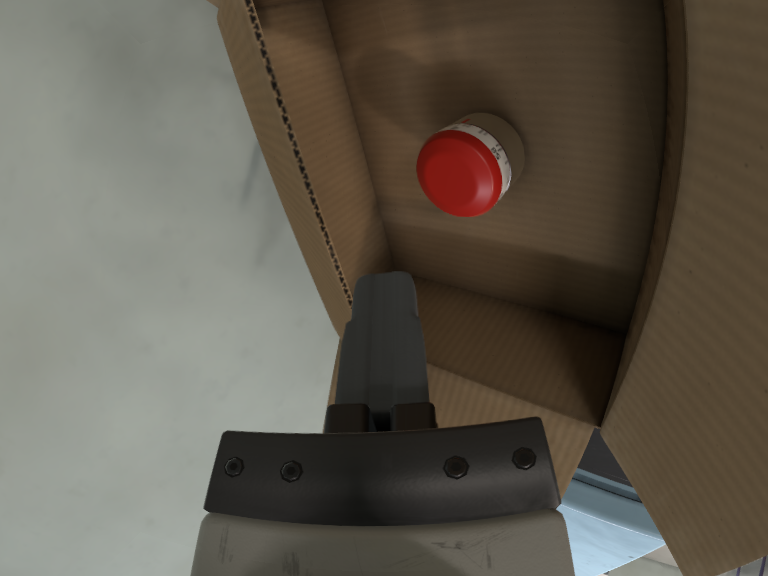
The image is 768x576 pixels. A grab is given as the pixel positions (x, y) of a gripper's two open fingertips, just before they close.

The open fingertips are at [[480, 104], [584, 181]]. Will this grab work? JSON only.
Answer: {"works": false, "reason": "slips"}

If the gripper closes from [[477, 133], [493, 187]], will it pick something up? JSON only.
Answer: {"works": false, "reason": "too_narrow"}

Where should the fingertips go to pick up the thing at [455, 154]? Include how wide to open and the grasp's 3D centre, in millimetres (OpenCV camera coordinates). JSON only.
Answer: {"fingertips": [[433, 117], [511, 208]], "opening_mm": 83, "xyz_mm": [61, -86, 233]}

